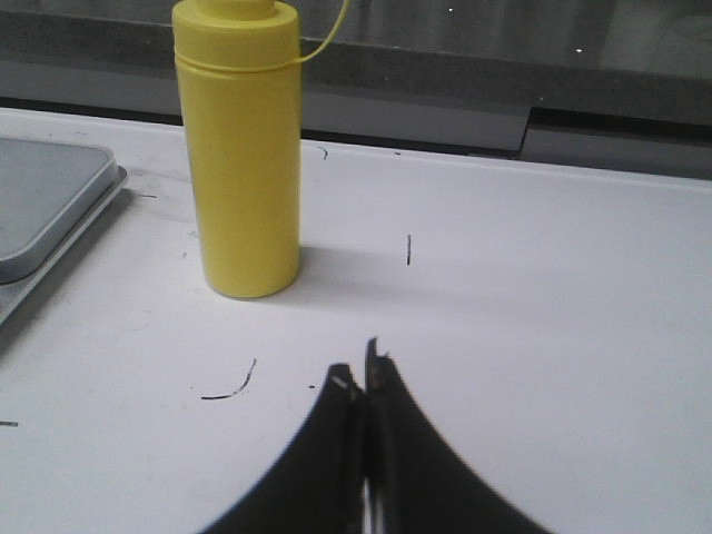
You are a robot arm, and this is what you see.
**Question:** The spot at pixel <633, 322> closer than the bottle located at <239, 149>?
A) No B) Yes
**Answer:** A

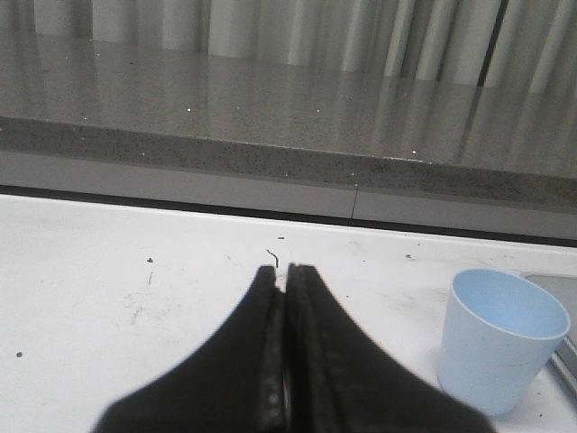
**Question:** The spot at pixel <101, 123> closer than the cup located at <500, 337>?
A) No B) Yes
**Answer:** A

